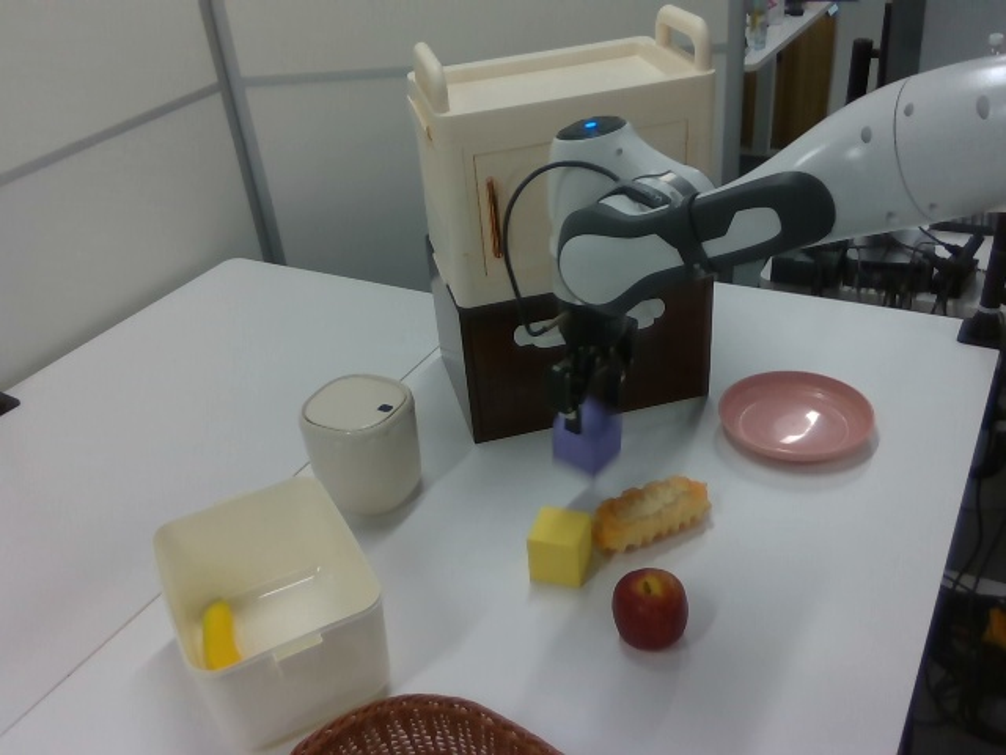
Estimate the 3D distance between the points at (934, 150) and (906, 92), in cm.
5.4
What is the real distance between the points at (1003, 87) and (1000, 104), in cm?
1.2
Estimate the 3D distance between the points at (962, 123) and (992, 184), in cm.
4.7
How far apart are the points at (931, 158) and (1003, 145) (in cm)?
4.6
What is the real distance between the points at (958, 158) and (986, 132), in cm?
2.4
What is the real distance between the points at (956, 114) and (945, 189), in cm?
5.2
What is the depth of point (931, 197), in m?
0.68
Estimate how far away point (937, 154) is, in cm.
66.1
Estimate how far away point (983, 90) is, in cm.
64.1
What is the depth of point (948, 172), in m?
0.66
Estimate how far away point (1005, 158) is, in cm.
63.8
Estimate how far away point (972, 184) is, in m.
0.66
